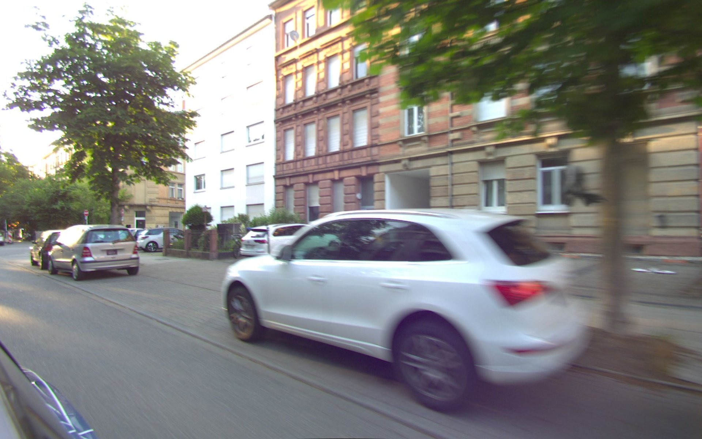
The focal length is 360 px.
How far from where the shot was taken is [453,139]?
15525 mm

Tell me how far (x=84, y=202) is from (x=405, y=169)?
40.9m

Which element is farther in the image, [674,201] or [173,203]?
[173,203]

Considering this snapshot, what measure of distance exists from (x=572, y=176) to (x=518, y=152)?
199 centimetres

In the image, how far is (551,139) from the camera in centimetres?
1289

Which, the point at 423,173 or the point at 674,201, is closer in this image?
the point at 674,201

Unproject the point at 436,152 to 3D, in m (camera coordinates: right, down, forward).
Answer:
(3.95, -2.78, 15.95)

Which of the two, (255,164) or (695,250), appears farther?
(255,164)

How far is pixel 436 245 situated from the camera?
3.14 meters

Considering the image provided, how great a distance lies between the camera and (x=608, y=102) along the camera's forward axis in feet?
11.7

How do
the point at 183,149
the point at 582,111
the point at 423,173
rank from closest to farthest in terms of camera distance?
the point at 582,111 < the point at 183,149 < the point at 423,173

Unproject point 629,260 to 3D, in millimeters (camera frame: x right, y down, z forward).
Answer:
(3064, 441, 3933)

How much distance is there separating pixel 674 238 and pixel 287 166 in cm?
1855

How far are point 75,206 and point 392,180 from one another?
116ft

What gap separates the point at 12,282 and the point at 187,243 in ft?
23.1

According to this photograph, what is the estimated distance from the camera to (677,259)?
10.5 meters

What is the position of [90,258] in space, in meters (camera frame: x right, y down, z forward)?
(-7.28, 1.12, 10.39)

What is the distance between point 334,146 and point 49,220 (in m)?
34.4

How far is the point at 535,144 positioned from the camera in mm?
13366

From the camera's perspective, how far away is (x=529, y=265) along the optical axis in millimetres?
2757

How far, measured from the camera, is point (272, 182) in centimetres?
2399

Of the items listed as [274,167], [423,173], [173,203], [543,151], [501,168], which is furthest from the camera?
[173,203]

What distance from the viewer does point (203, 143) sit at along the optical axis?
30.4 meters
